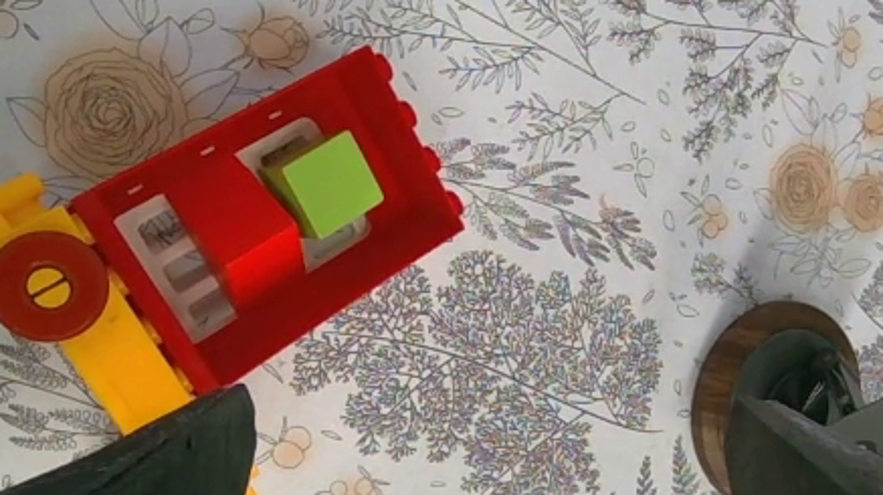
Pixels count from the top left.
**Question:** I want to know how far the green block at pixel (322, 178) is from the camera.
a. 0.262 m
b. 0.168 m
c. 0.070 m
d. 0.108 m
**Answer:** a. 0.262 m

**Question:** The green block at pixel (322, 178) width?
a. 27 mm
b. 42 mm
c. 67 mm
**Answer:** a. 27 mm

